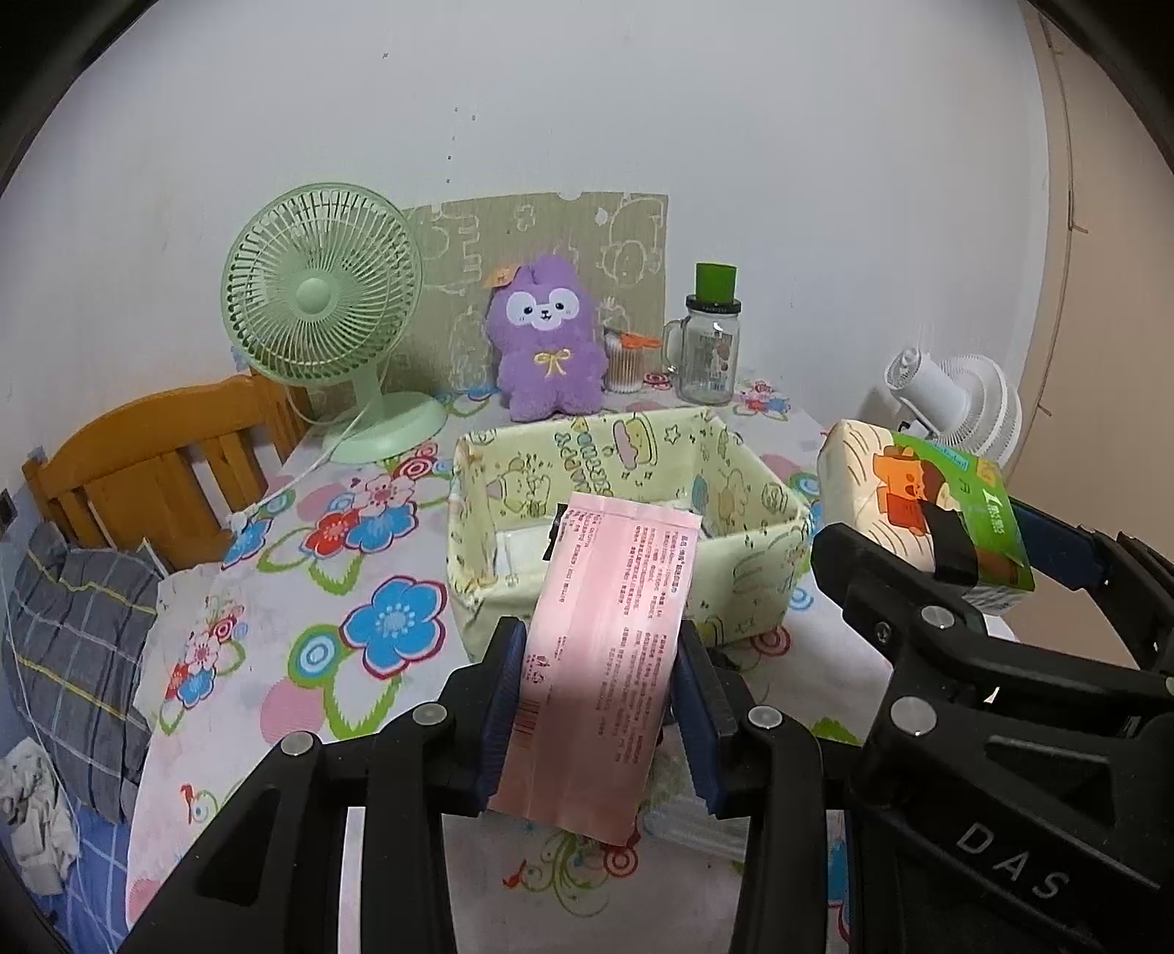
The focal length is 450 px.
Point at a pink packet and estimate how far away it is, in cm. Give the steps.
Position in the image: (601, 643)
Edge pixels: (526, 650), (668, 682)
Size in the image = √((668 - 526)² + (682 - 650)²) = 146 px
Actual size ≈ 3.6 cm
Depth = focal length · actual size / size in the image = 450 · 3.6 / 146 = 11.1 cm
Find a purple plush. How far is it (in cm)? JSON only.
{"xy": [540, 323], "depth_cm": 51.0}
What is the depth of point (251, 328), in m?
0.327
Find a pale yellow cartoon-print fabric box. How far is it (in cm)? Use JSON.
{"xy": [679, 455], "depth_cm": 35.4}
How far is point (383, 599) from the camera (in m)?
0.317
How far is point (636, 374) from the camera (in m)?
0.605
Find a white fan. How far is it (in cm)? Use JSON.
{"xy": [963, 398], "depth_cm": 57.7}
